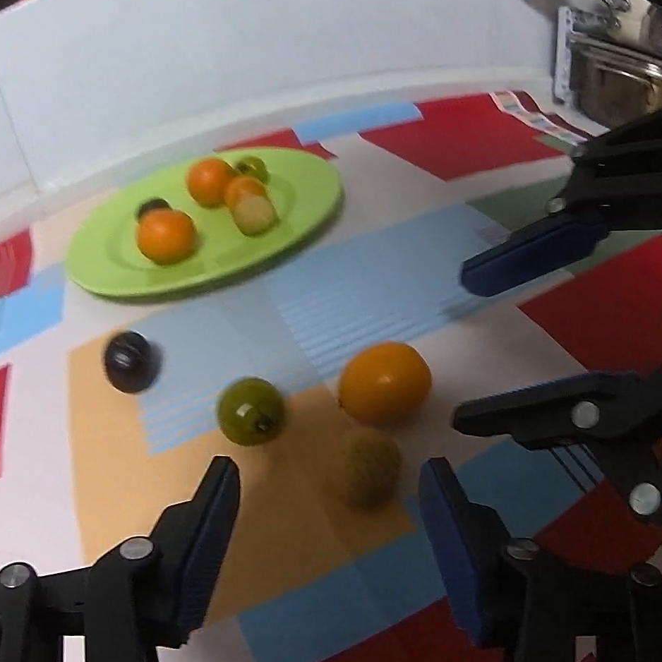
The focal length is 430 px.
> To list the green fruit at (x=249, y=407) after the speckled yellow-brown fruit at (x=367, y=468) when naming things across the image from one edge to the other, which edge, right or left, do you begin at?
Right.
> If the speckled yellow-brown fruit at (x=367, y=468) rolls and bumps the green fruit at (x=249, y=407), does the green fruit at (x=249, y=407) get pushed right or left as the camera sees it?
Left.
